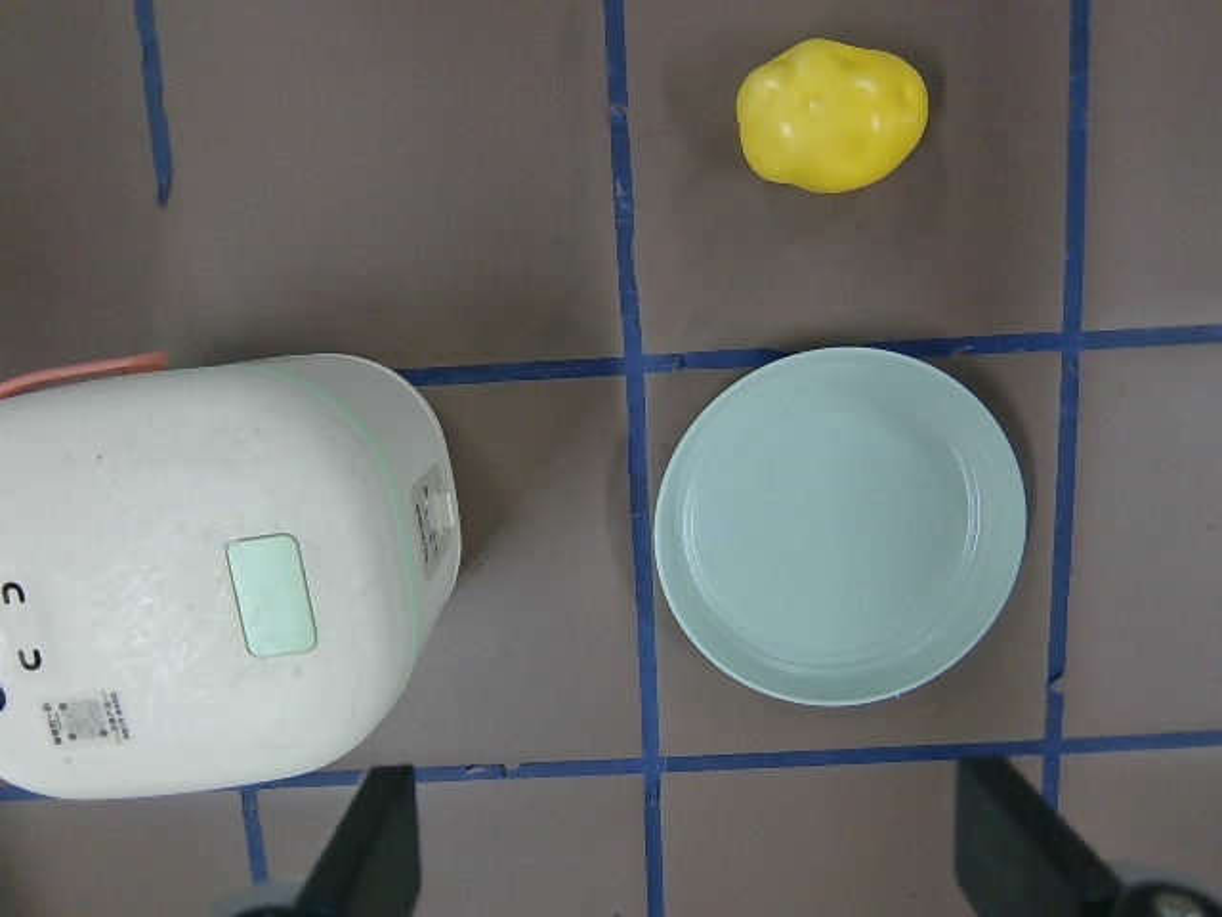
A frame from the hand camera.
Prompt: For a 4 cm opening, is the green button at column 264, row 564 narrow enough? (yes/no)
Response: yes

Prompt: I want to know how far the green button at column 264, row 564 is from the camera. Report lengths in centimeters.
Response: ~31.8 cm

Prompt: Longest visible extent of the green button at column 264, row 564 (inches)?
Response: ~1.7 in

